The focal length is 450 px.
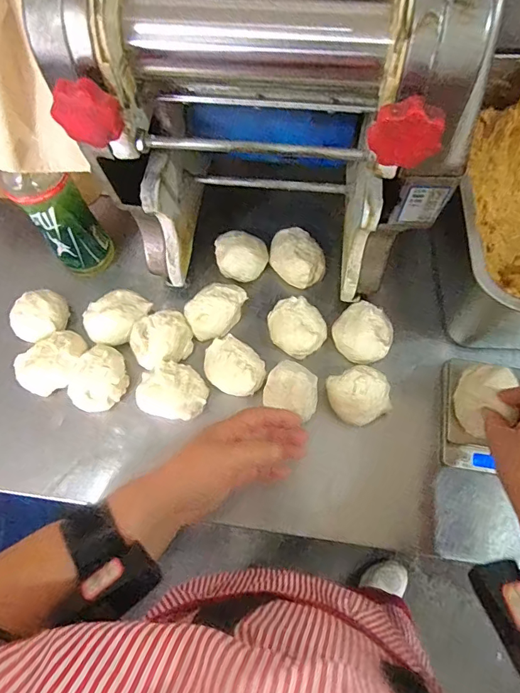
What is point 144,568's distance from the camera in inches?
12.24

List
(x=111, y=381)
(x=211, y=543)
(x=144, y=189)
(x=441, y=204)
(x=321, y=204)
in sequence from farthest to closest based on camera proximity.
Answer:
1. (x=211, y=543)
2. (x=321, y=204)
3. (x=111, y=381)
4. (x=144, y=189)
5. (x=441, y=204)

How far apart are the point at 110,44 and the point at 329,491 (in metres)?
1.13

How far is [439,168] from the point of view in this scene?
338mm

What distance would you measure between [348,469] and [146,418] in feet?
2.64

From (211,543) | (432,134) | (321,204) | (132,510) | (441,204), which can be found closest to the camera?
(432,134)

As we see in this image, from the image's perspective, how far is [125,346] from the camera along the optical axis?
1.825ft

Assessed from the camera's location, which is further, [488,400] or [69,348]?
[69,348]

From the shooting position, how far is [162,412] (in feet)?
1.68

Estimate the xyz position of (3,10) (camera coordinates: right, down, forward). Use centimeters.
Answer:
(-18.6, -24.3, 32.5)

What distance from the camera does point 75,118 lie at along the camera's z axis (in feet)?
0.96

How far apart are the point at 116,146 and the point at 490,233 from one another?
412 millimetres

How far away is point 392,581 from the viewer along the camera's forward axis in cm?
112.1

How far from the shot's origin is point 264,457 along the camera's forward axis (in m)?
0.37

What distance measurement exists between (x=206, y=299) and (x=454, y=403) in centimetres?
30.7

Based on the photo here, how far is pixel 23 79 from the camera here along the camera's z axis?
0.35 m

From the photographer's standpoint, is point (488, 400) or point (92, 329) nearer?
point (488, 400)

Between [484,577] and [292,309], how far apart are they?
0.33 m

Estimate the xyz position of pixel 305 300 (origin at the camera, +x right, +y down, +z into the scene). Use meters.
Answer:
(0.055, -0.055, 0.544)

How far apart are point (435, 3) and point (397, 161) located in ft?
0.27

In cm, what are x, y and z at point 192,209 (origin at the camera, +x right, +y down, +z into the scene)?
(-8.7, -17.5, 57.5)

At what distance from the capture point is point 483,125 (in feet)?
1.86

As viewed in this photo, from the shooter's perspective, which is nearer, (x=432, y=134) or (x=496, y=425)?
(x=432, y=134)
